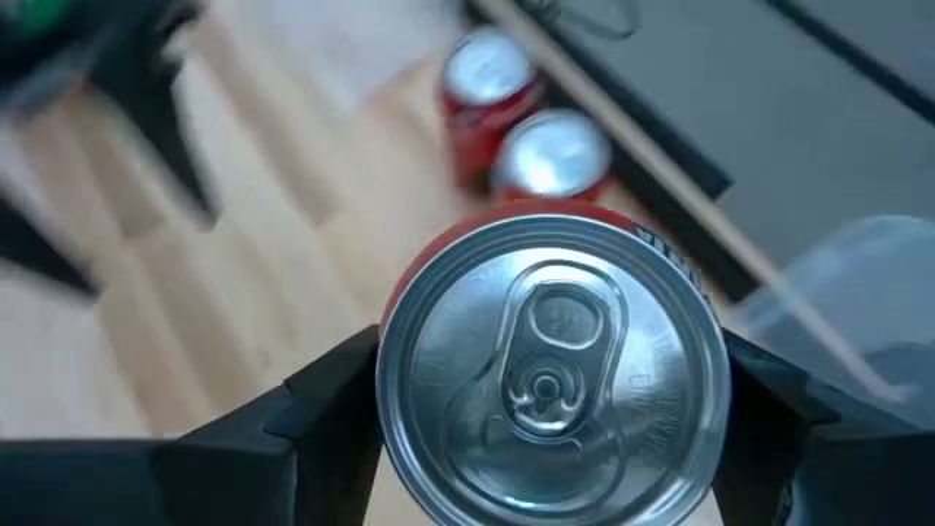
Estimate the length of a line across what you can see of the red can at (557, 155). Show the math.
Physical span ≈ 6.3 cm
Edges: (500, 154), (611, 156)
Span in the image = sqrt((611 - 500)^2 + (156 - 154)^2) = 111 px
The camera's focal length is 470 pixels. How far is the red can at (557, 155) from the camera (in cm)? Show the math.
Depth = focal length * physical span / span in the image = 470 * 6.3 / 111 = 26.7 cm
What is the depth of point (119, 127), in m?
0.44
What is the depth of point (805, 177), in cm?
130.0
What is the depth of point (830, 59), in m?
1.44
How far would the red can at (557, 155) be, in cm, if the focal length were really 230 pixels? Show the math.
Depth = focal length * physical span / span in the image = 230 * 6.3 / 111 = 13.1 cm
